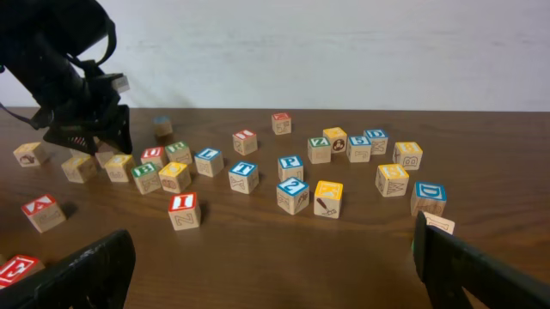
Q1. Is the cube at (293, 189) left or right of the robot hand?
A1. right

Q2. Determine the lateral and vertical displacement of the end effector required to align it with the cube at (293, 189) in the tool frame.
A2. right: 0.024 metres / down: 0.107 metres

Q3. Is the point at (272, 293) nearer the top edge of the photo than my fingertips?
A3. no

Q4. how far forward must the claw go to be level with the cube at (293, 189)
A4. 0.216 metres

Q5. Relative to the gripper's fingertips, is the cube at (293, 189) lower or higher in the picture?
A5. higher

